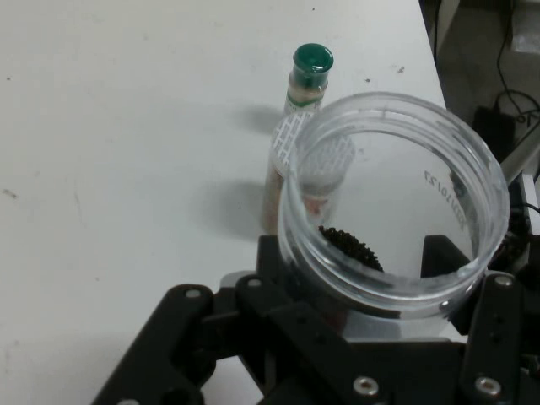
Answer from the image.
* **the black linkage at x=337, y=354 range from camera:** 10.2 cm
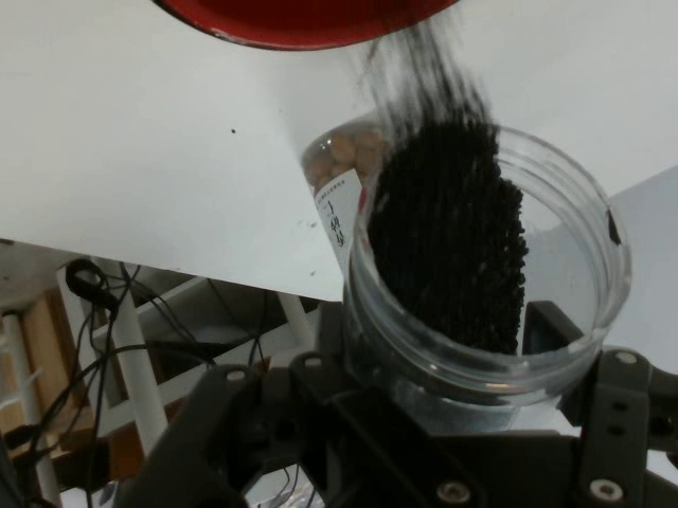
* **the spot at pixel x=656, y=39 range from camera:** 45.8 cm
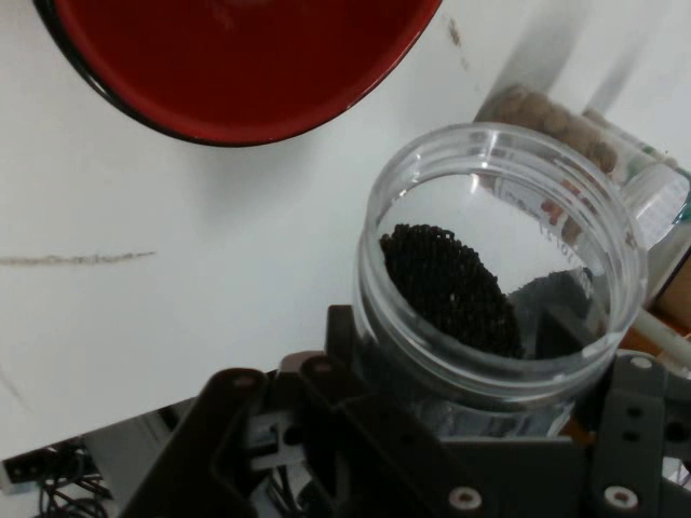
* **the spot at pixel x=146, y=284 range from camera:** 33.1 cm
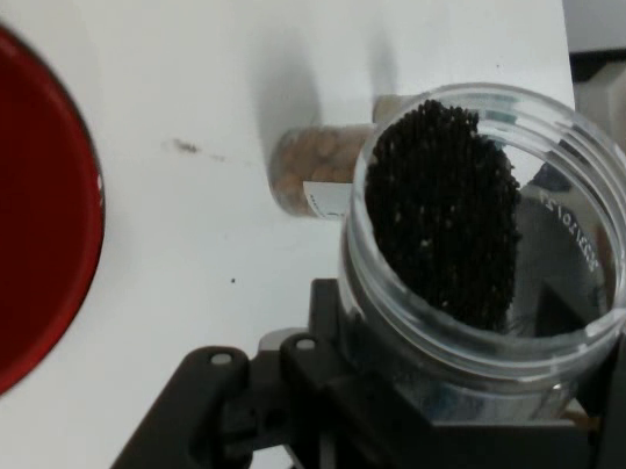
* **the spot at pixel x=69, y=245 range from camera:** 30.7 cm
